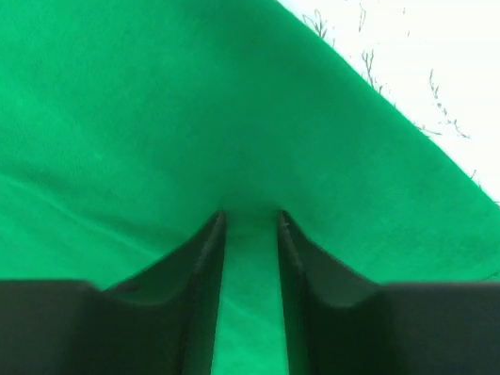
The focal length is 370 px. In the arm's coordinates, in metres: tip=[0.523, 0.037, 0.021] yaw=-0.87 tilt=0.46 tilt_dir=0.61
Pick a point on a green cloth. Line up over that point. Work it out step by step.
Green cloth: at (138, 94)
Where the gripper would land: (250, 217)
Offset right in the image ~ -0.038 m
Offset up in the image ~ 0.049 m
Image right, in the arm's axes = (cos(yaw), sin(yaw)) = (cos(-0.87), sin(-0.87)) = (0.645, -0.764)
Image up, in the arm's axes = (-sin(yaw), cos(yaw)) = (0.764, 0.645)
Move = offset right * image right + offset up * image up = -0.038 * (0.645, -0.764) + 0.049 * (0.764, 0.645) = (0.013, 0.061) m
New position = tip + move = (0.523, 0.037) + (0.013, 0.061) = (0.536, 0.098) m
Length of the move = sqrt(0.013**2 + 0.061**2) = 0.062 m
Lined up to begin with (within 0.02 m)? 0.062 >= 0.02, so no
